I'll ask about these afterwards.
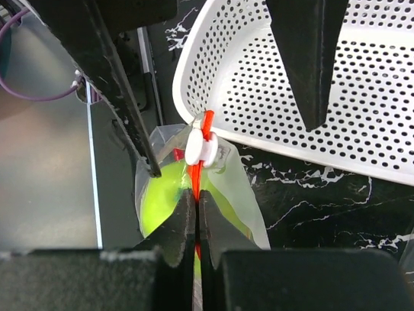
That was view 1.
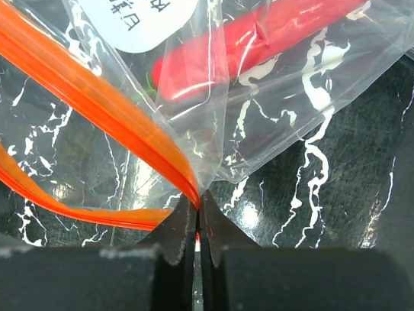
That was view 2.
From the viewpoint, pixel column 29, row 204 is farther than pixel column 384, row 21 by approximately 74 mm.
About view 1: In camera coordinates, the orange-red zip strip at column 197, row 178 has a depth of 132 mm.
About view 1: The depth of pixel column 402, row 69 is 386 mm.
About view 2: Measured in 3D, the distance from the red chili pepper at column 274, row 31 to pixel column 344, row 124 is 74 mm.
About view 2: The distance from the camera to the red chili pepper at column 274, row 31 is 186 mm.
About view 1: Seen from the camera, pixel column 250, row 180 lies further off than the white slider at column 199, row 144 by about 282 mm.
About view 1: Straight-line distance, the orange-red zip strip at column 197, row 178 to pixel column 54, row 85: 548 mm.
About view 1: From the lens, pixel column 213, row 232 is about 90 mm away.
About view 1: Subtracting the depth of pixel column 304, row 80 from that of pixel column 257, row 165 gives 265 mm.
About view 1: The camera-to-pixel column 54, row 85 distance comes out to 572 mm.
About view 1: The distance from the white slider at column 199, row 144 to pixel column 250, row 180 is 291 mm.
